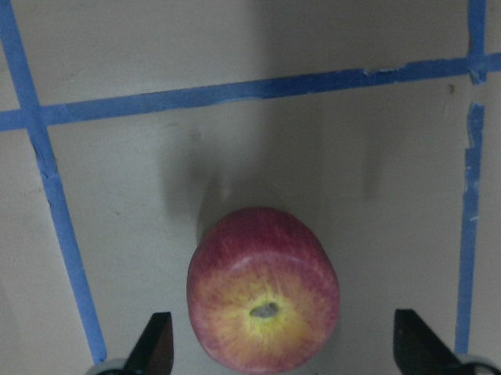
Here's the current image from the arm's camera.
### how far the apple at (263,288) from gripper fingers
About 17 mm from the apple at (263,288).

